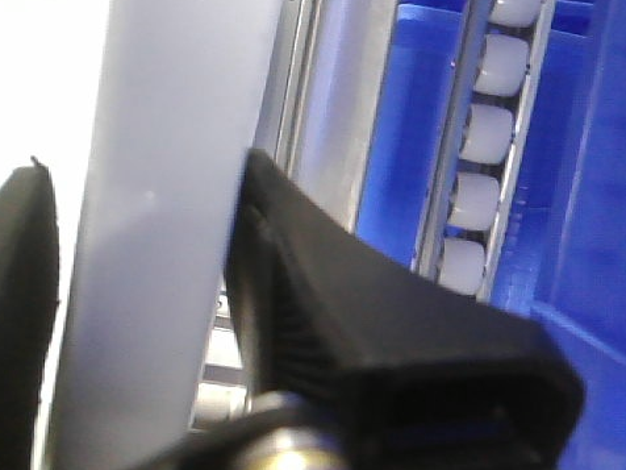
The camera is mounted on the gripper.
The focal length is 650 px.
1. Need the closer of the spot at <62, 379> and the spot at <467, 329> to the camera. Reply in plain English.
The spot at <467, 329> is the nearer one.
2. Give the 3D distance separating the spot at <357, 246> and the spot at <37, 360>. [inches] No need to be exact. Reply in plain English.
About 2 inches.
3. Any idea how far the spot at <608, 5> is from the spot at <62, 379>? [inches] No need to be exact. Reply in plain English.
That's roughly 10 inches.
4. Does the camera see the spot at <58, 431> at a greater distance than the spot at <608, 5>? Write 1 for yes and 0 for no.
0
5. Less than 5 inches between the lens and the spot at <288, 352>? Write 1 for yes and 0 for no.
1
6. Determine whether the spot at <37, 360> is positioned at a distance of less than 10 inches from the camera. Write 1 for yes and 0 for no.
1
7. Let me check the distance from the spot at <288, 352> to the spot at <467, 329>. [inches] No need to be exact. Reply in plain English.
I get 1 inch.
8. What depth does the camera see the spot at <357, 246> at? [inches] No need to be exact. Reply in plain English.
Roughly 4 inches.
